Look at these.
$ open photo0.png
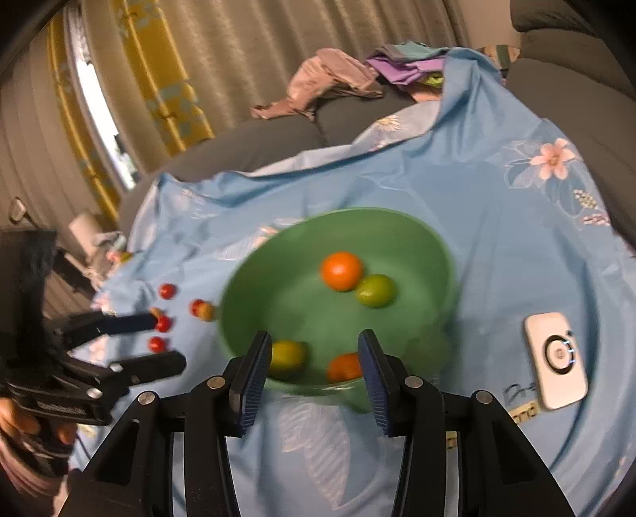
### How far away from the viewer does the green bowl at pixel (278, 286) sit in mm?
285 mm

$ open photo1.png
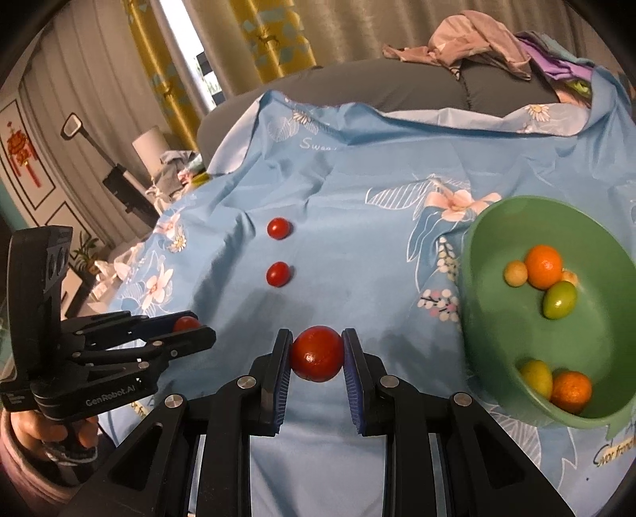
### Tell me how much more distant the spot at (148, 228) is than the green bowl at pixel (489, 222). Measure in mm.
1373 mm

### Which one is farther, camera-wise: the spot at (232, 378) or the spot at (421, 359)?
the spot at (232, 378)

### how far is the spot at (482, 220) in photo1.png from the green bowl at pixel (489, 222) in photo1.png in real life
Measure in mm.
14 mm

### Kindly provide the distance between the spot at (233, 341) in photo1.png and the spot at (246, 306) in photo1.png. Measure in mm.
47 mm

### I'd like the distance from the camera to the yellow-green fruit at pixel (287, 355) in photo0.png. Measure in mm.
208 mm

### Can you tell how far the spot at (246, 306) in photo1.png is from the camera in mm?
278 mm

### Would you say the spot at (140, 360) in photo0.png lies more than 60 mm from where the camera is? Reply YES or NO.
YES

